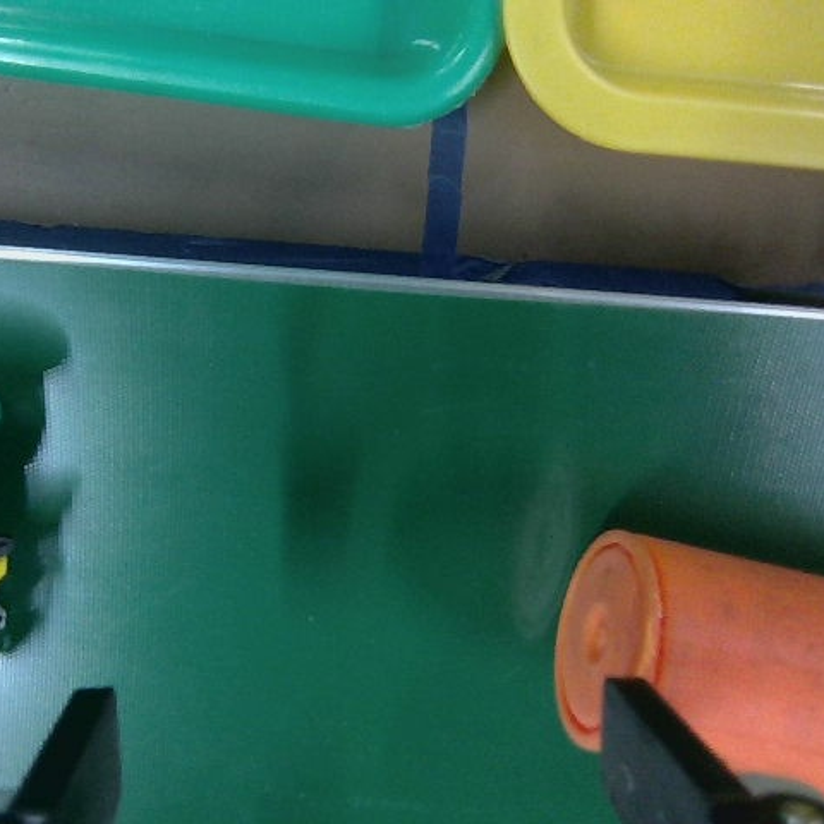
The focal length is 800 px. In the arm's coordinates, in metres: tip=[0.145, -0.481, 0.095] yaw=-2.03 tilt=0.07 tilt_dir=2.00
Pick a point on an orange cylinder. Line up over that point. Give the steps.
Orange cylinder: at (732, 636)
Going straight down, the gripper lands at: (351, 638)
Error right in the image ≈ 0.073 m
Error up in the image ≈ 0.014 m
Image right, in the arm's axes = (cos(yaw), sin(yaw)) = (cos(-2.03), sin(-2.03)) = (-0.443, -0.896)
Image up, in the arm's axes = (-sin(yaw), cos(yaw)) = (0.896, -0.443)
Move = error right * image right + error up * image up = 0.073 * (-0.443, -0.896) + 0.014 * (0.896, -0.443) = (-0.020, -0.072) m
Goal = tip + move = (0.145, -0.481) + (-0.020, -0.072) = (0.125, -0.553) m
Length of the move = sqrt((-0.020)^2 + (-0.072)^2) = 0.075 m
Lined up to begin with (within 0.02 m)? 0.075 >= 0.02, so no
